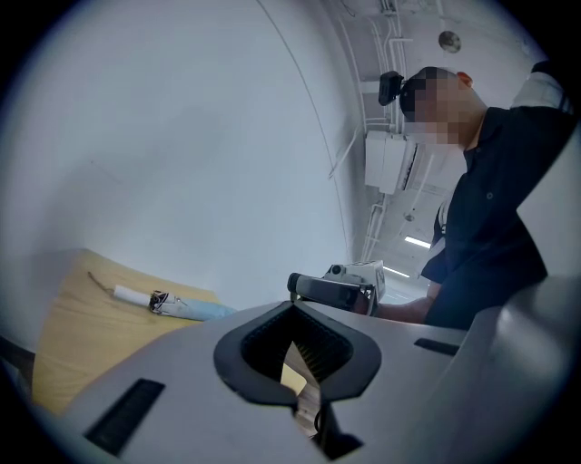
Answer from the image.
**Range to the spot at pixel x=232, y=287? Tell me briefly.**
The spot at pixel x=232, y=287 sits 787 millimeters from the camera.

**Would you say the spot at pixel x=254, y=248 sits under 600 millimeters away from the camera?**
nope

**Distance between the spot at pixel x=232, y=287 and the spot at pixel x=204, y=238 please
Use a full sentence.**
The vector from the spot at pixel x=232, y=287 to the spot at pixel x=204, y=238 has a length of 386 millimeters.

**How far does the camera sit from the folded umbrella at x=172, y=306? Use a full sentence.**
From the lens, the folded umbrella at x=172, y=306 is about 302 millimeters away.

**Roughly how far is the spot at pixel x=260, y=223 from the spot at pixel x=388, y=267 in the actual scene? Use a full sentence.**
The spot at pixel x=260, y=223 and the spot at pixel x=388, y=267 are 6596 millimeters apart.

